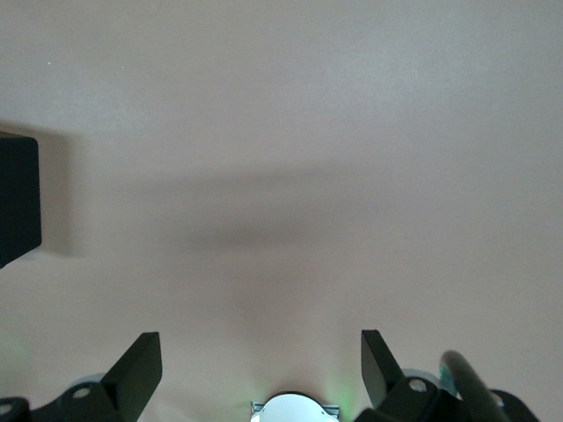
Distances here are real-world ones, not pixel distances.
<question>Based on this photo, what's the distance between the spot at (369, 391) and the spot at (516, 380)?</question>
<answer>Approx. 68.6 cm</answer>
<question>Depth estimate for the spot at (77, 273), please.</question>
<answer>Approx. 70.7 cm</answer>
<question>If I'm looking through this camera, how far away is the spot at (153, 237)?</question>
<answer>Approx. 65.7 cm</answer>
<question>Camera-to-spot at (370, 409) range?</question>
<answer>Approx. 8.9 cm</answer>
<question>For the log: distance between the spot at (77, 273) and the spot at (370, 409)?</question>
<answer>Approx. 77.0 cm</answer>
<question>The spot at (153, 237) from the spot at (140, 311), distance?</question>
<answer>Approx. 17.5 cm</answer>
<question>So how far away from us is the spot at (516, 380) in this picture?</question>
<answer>Approx. 63.1 cm</answer>
